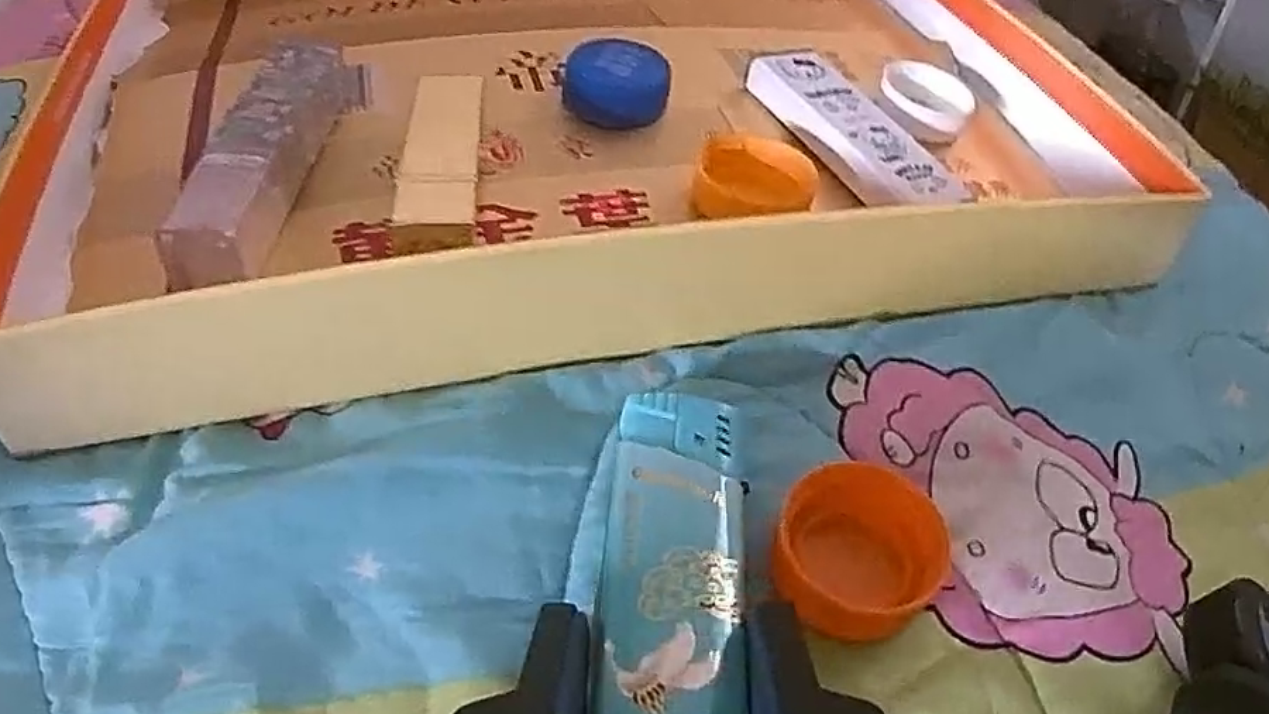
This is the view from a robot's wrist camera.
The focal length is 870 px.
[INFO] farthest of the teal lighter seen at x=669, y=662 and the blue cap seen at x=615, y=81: The blue cap
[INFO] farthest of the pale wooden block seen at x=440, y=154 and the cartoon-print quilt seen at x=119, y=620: The pale wooden block
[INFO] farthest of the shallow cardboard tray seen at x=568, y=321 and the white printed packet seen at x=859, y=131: The white printed packet
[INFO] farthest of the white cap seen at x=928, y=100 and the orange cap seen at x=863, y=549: The white cap
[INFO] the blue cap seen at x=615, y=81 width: 1.2 in
